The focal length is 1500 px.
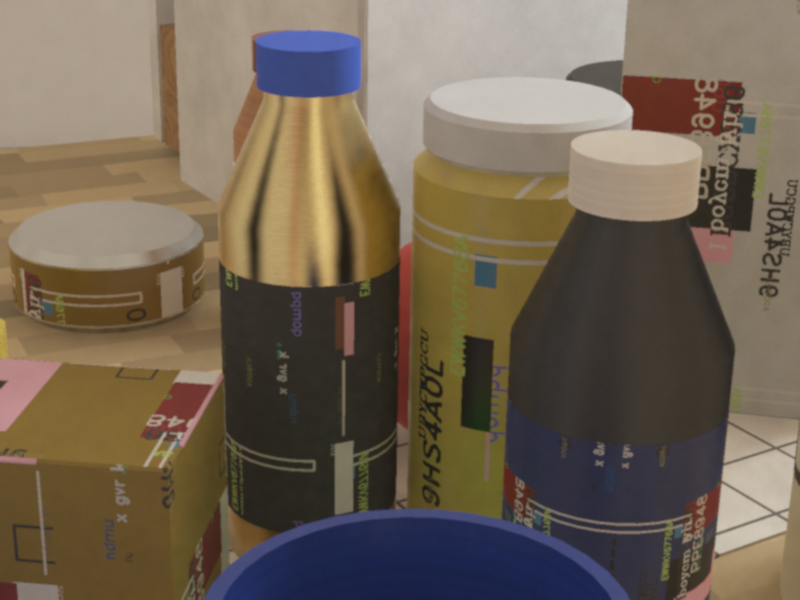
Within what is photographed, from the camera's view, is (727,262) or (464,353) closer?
(464,353)

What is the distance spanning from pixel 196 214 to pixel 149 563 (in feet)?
1.430

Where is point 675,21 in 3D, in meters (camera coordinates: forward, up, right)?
(0.527, 0.098, 0.097)

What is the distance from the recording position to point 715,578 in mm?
468

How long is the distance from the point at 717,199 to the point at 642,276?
0.217 metres

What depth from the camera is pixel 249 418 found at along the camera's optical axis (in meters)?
0.449

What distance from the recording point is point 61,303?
636 millimetres

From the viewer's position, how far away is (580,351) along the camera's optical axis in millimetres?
343

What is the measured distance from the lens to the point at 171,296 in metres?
0.648

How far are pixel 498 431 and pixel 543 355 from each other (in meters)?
0.094

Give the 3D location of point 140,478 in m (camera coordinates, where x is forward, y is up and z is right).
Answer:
(0.369, -0.044, -0.064)

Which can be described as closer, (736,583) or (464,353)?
(464,353)

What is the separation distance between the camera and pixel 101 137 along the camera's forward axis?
3.822 meters

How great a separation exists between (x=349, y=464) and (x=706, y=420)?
5.30 inches

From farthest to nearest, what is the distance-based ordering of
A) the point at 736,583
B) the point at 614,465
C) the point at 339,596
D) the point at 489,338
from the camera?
the point at 736,583 > the point at 489,338 > the point at 614,465 > the point at 339,596

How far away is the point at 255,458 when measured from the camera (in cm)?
45.2

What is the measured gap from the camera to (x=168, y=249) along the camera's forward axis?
643 millimetres

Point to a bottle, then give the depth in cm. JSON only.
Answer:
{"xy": [624, 374], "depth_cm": 34.0}
